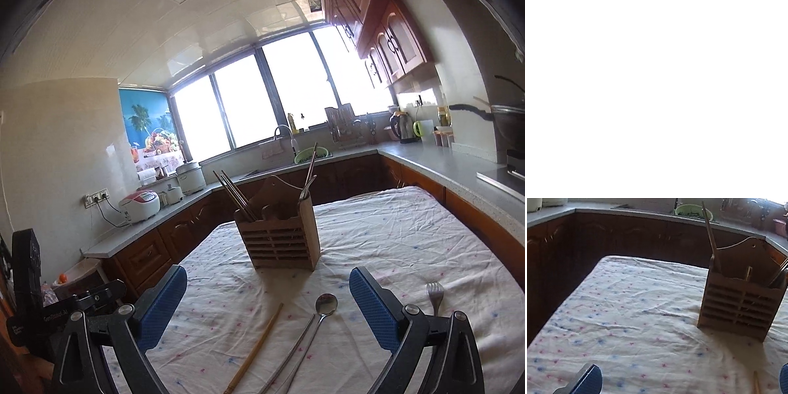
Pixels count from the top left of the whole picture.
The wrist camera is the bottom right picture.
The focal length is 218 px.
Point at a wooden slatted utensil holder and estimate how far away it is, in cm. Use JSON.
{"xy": [743, 302], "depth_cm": 39.8}
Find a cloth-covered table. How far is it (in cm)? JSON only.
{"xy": [643, 338], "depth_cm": 37.0}
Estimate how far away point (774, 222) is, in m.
1.854
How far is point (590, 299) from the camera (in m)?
0.444
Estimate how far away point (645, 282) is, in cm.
56.9
